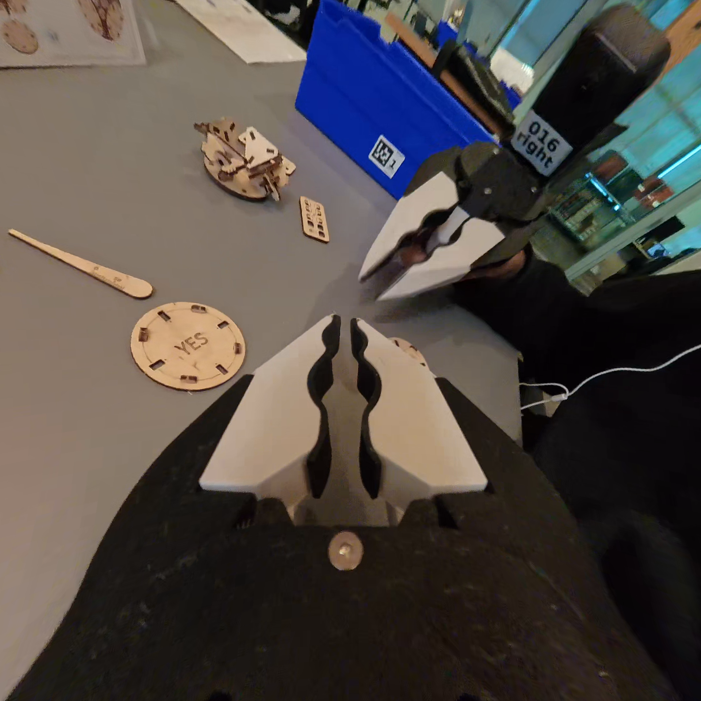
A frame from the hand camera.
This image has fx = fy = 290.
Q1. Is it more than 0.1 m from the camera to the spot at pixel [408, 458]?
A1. No

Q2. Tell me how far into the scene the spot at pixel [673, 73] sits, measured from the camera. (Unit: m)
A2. 3.576 m

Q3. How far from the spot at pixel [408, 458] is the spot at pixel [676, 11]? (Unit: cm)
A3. 643.3 cm

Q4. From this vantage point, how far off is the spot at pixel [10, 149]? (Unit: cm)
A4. 15.7 cm

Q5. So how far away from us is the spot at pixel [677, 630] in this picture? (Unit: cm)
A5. 14.8 cm

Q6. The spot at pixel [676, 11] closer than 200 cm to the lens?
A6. No

